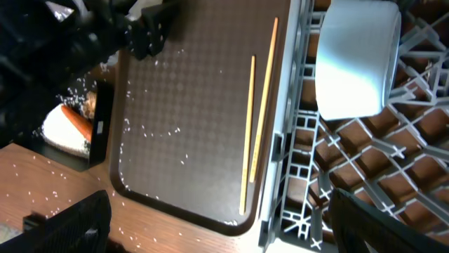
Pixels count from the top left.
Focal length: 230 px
For pointing at the chopstick at x=275, y=27, the required shift in the wrist image is up.
With the gripper as reference, the chopstick at x=275, y=27 sits to the right.
The axial distance from the jaws to the chopstick at x=275, y=27 is 279 mm.
